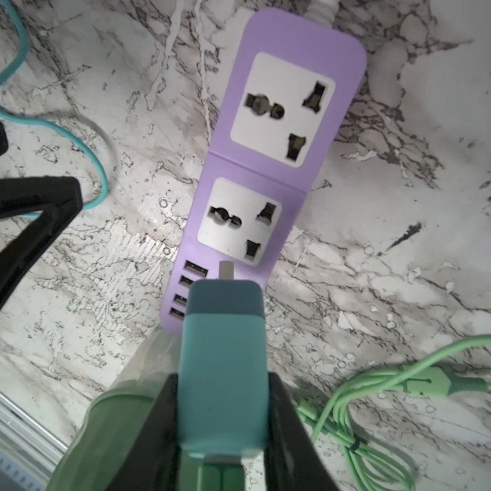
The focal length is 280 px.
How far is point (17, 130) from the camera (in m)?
0.186
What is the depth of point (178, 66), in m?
0.149
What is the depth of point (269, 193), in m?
0.122
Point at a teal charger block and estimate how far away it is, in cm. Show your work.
Location: (221, 396)
Opposite edges: (180, 368), (267, 368)
Apparent size = 267 − 180 = 87 px
Actual size ≈ 2.5 cm
Depth = focal length × actual size / apparent size = 280 × 2.5 / 87 = 8.0 cm
